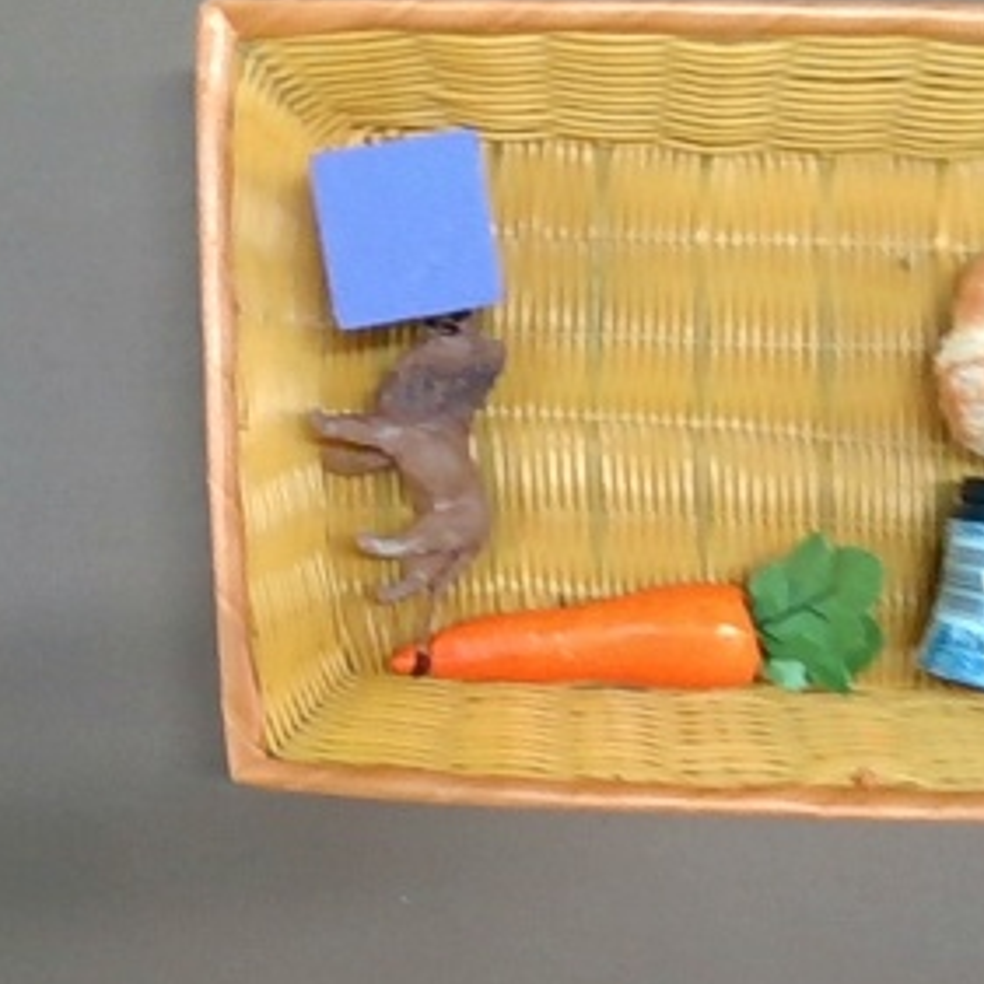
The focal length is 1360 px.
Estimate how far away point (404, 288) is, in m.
0.47
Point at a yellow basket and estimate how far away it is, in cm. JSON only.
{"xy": [744, 190], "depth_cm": 52.7}
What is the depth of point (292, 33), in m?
0.47
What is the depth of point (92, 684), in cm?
55.3
